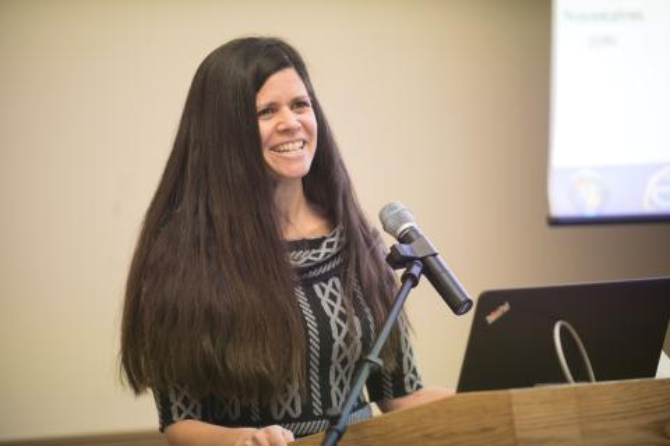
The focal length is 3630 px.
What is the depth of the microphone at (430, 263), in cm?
580.6
